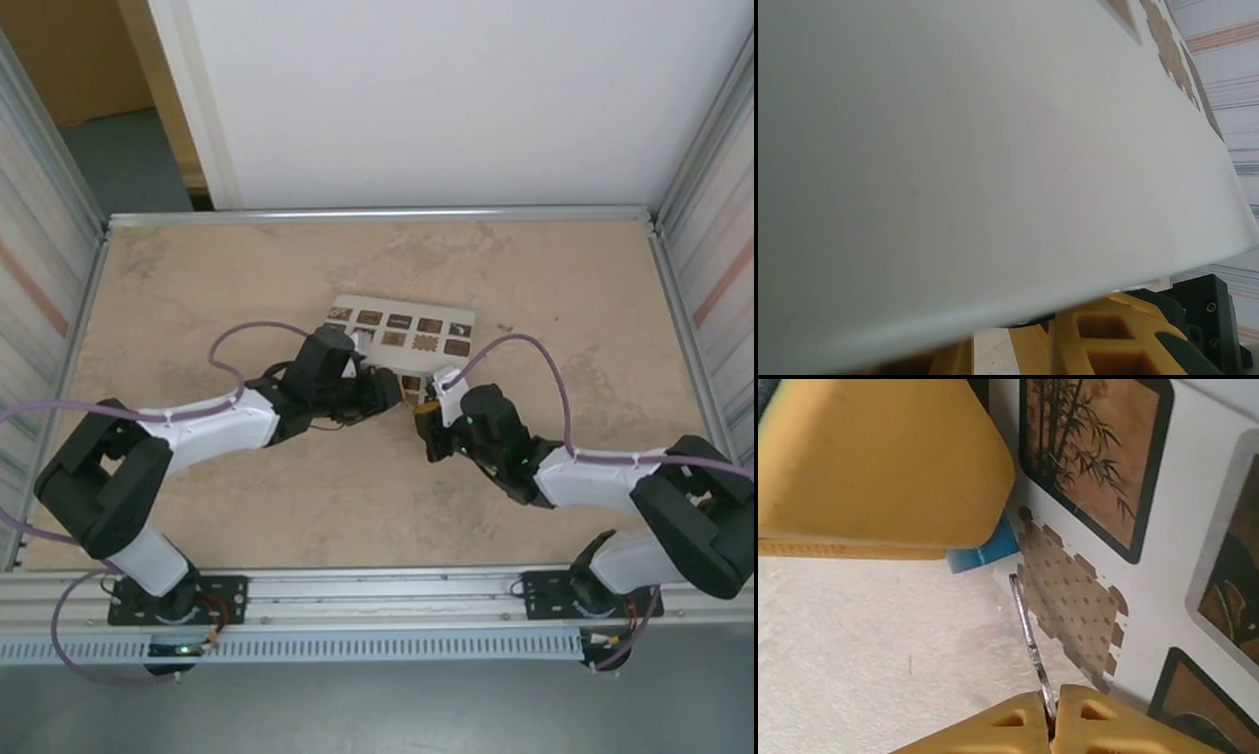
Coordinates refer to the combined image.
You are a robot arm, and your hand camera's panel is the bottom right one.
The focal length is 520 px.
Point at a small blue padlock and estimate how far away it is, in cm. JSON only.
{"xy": [981, 556], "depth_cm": 9.0}
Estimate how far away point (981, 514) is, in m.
0.083
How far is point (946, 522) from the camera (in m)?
0.076
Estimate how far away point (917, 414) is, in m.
0.066
